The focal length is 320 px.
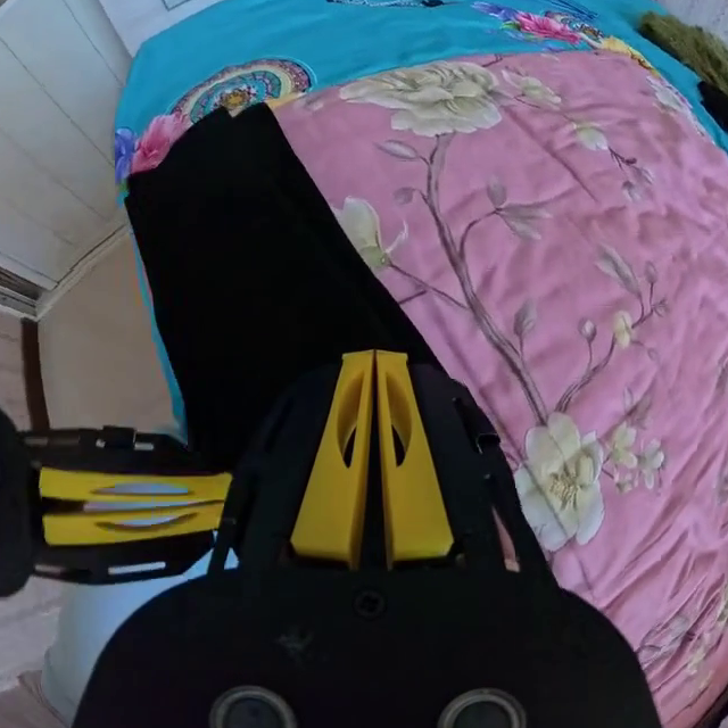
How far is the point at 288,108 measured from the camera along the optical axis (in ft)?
0.91

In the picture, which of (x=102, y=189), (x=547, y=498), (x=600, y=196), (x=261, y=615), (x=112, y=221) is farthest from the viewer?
(x=112, y=221)

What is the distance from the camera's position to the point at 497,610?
0.04 meters

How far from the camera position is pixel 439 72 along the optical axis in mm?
288

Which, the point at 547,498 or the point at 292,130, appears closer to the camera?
the point at 547,498

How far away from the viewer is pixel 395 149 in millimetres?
249

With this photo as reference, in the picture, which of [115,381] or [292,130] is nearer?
[292,130]

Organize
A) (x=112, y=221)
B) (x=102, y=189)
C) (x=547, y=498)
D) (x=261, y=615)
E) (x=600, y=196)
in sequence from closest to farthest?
(x=261, y=615) → (x=547, y=498) → (x=600, y=196) → (x=102, y=189) → (x=112, y=221)

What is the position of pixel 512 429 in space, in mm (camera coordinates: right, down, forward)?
(105, 47, 211)

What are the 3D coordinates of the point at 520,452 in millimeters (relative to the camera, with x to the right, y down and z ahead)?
(111, 64, 208)

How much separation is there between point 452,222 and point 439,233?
0.052 feet

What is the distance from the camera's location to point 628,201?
0.772 ft

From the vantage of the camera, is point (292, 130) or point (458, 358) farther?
point (292, 130)

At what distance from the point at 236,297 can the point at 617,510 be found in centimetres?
34.5

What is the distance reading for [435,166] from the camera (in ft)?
0.81

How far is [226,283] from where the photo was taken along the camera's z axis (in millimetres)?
227

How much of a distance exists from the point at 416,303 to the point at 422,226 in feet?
0.21

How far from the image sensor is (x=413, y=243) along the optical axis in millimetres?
232

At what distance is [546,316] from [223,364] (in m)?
0.24

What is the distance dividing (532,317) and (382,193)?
0.15 m

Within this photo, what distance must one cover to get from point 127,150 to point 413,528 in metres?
0.57

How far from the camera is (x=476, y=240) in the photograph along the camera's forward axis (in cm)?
23.0

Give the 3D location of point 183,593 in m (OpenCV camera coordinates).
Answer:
(-0.034, 0.043, 0.046)
